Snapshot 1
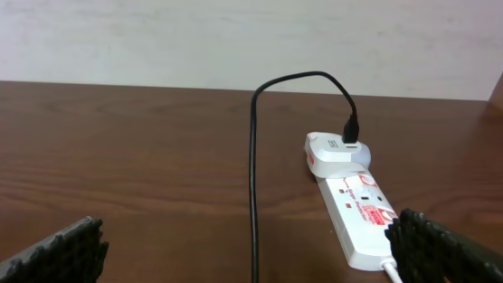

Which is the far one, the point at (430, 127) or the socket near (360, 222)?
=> the point at (430, 127)
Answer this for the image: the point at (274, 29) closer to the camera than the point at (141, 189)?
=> no
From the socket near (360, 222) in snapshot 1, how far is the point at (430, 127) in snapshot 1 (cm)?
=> 32.7 centimetres
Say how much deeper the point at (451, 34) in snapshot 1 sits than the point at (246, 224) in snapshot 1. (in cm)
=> 27.5 centimetres
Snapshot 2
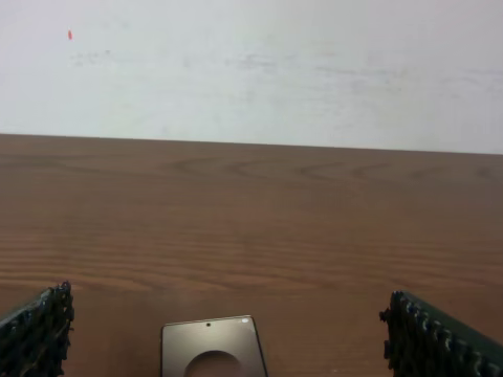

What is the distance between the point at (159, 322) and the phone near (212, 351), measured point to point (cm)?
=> 5.1 centimetres
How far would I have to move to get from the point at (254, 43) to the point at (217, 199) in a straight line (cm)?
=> 26.3 centimetres
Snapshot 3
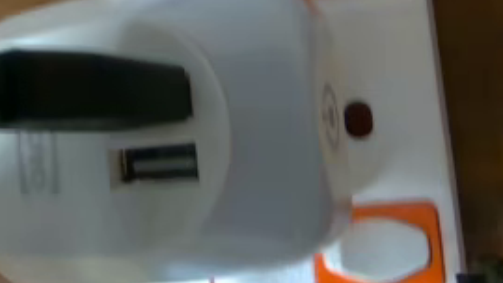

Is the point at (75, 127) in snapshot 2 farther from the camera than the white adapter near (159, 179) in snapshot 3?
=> yes
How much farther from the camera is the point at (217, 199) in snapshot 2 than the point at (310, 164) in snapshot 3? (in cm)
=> 36.3 centimetres
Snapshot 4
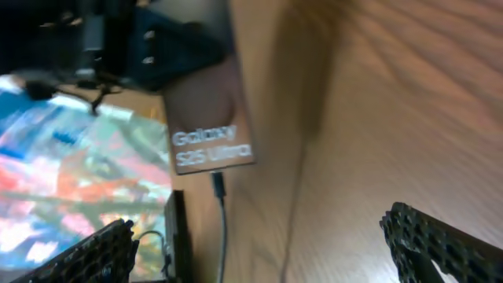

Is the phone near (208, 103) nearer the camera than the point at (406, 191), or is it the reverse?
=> the point at (406, 191)
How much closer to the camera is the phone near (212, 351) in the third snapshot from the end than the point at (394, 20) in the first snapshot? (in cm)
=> 30.2 centimetres
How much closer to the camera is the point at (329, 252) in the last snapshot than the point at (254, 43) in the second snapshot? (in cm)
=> 34.0 centimetres
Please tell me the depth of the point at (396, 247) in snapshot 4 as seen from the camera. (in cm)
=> 8.0 centimetres
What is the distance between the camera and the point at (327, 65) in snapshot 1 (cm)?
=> 60.3 centimetres
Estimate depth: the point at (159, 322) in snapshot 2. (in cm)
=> 27.9 centimetres
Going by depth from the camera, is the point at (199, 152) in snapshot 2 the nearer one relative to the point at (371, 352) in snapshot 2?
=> no
